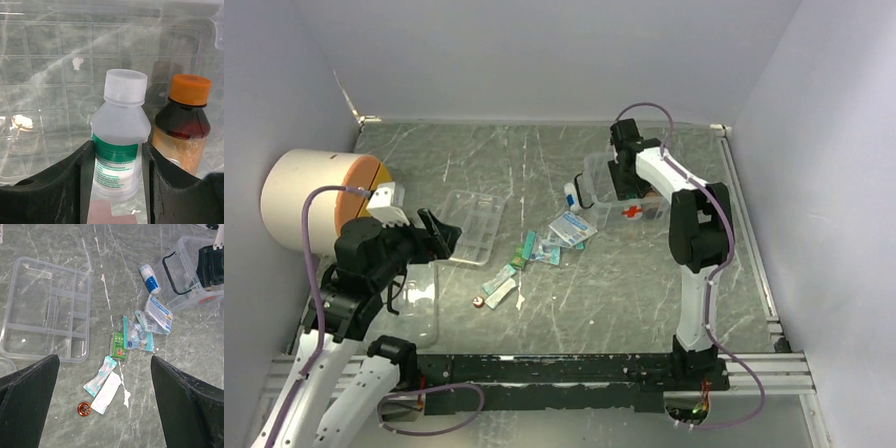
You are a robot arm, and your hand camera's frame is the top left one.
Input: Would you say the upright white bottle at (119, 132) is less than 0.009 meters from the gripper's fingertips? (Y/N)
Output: N
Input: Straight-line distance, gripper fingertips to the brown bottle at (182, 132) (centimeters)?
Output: From the fingertips, the distance to the brown bottle at (182, 132) comes to 5 centimeters.
